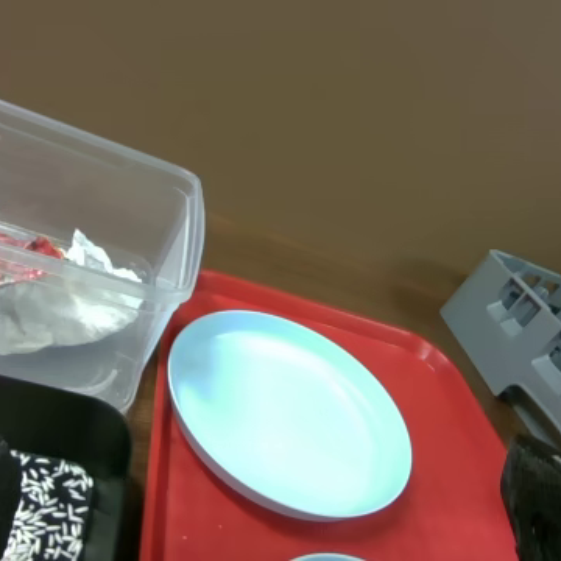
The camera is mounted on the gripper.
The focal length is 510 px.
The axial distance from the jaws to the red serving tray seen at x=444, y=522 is 16.5 cm.
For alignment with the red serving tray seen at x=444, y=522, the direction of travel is right.
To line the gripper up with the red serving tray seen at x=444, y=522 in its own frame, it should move 12.5 cm to the right and 22.5 cm down.
